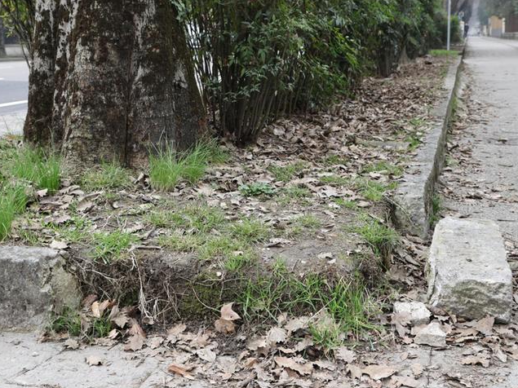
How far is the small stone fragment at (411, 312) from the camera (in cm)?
322.1
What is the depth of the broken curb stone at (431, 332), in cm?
304.5
